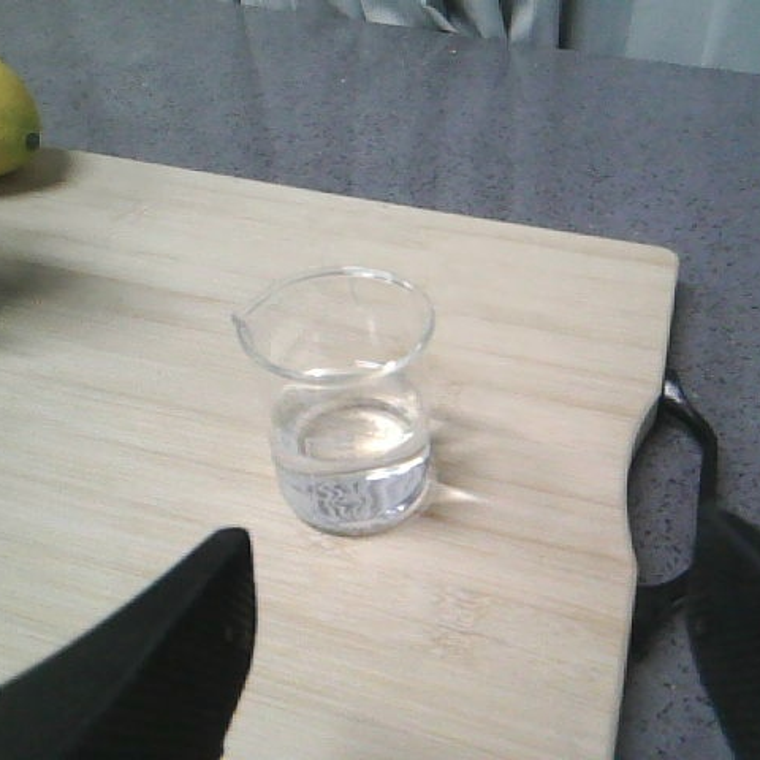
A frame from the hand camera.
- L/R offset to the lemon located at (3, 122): Left 8 inches
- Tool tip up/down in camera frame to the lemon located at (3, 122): Up
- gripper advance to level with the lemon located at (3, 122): 11 inches
